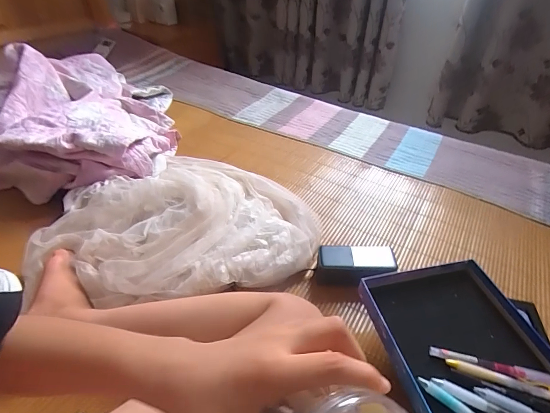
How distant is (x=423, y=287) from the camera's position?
0.488 meters

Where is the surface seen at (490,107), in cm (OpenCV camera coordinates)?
(92.7, -42.5, 137.9)

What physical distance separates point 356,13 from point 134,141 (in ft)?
3.816

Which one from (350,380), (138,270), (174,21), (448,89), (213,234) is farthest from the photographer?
(174,21)

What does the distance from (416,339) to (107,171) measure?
67.6 cm

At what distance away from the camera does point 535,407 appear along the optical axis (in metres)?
0.357

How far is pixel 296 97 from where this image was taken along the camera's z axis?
1325 mm

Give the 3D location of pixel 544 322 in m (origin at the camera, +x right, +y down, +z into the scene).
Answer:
(0.443, 0.189, 0.522)

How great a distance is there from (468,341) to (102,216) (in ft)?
2.029

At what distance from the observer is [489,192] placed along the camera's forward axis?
79.6 cm

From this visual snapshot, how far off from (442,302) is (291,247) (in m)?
0.264

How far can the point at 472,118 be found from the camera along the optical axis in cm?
141.4

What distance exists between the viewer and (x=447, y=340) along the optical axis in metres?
0.435

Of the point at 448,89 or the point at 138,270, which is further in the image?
the point at 448,89

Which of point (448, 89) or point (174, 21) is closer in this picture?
point (448, 89)

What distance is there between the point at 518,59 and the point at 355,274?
123.7 cm

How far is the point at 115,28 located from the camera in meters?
1.927

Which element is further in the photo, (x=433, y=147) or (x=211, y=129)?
(x=211, y=129)

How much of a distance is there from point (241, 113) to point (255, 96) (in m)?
0.163

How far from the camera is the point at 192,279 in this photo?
0.535 meters

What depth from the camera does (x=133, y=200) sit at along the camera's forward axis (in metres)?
0.634

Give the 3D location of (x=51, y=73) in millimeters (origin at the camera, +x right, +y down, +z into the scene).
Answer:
(-627, -377, 988)

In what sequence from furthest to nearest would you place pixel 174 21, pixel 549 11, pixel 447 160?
1. pixel 174 21
2. pixel 549 11
3. pixel 447 160
